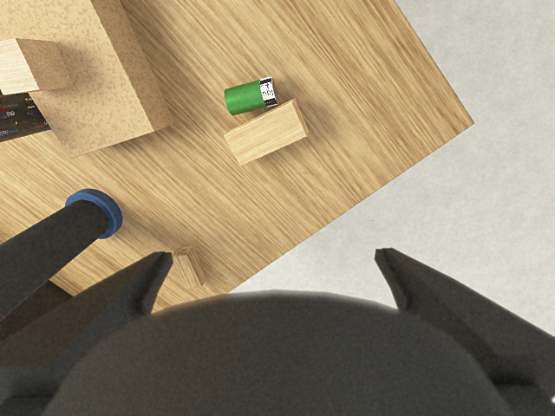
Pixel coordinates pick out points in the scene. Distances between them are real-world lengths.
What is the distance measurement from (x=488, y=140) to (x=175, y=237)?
1.211m

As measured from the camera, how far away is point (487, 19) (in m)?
0.917

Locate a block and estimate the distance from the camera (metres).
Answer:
(267,133), 0.345 metres

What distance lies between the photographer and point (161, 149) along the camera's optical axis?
16.31 inches

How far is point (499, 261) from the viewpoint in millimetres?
1327

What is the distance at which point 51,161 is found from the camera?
447mm

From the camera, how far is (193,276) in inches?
19.31

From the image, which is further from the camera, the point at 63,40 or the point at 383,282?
the point at 383,282

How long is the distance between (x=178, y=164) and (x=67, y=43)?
182mm

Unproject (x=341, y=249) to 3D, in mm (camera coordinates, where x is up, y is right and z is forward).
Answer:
(-208, 322, 1404)

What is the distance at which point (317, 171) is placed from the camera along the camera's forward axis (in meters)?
0.400

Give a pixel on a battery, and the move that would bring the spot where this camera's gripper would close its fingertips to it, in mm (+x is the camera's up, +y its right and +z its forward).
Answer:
[251, 96], offset (151, -29, 228)

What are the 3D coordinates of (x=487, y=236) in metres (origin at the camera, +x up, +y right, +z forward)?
(-0.129, 0.963, 1.274)

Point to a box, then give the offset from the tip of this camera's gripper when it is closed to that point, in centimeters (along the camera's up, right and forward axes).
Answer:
(94, 69), offset (17.6, -20.7, 21.2)

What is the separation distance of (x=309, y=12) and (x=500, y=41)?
39.80 inches

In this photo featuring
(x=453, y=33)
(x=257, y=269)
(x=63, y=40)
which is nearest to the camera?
(x=63, y=40)

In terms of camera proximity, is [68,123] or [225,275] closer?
[68,123]

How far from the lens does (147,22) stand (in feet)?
1.114

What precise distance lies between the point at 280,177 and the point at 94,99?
0.252 metres

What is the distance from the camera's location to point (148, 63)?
0.361m
